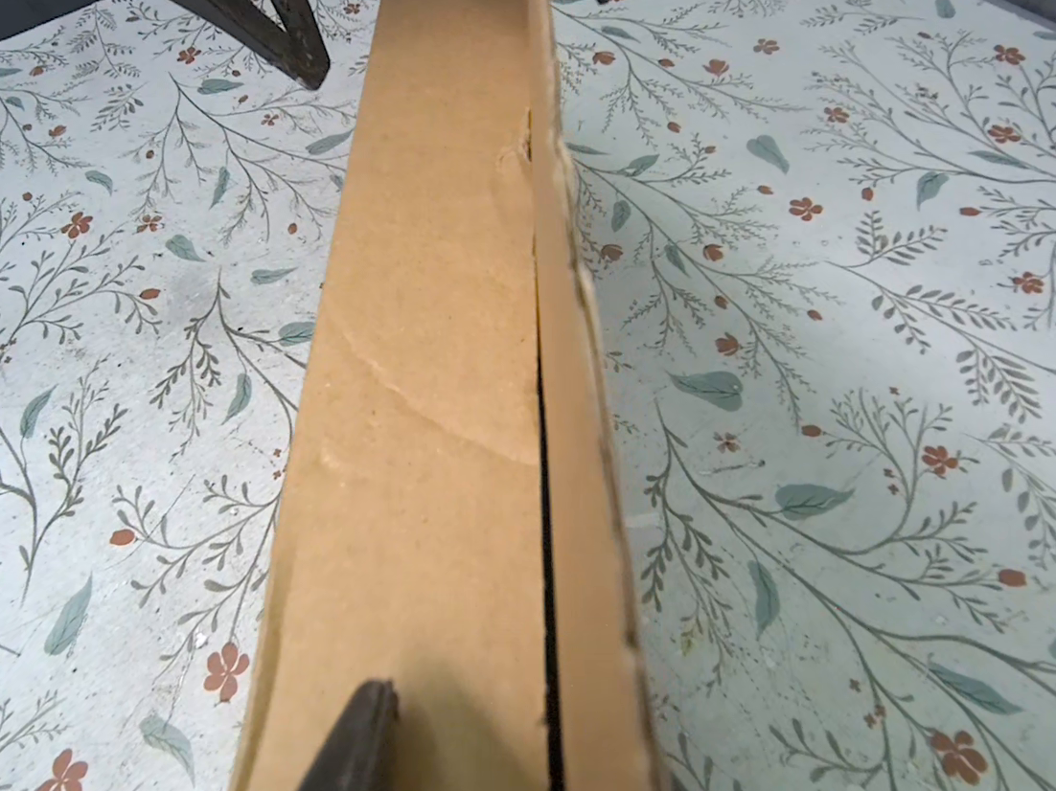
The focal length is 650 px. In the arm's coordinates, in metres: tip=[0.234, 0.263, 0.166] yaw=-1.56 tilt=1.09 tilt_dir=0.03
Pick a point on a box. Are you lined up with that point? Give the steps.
Box: at (451, 482)
Spot straight below the gripper: (484, 718)
Gap right in the picture ~ -0.006 m
Gap up in the picture ~ 0.035 m
Picture right, in the arm's axes = (cos(yaw), sin(yaw)) = (cos(-1.56), sin(-1.56)) = (0.011, -1.000)
Picture up, in the arm's axes = (-sin(yaw), cos(yaw)) = (1.000, 0.011)
Move = gap right * picture right + gap up * picture up = -0.006 * (0.011, -1.000) + 0.035 * (1.000, 0.011) = (0.035, 0.006) m
Target = tip + move = (0.234, 0.263) + (0.035, 0.006) = (0.269, 0.269) m
Distance to move = sqrt(0.035**2 + 0.006**2) = 0.036 m
Lined up (within 0.02 m)? 0.036 >= 0.02, so no
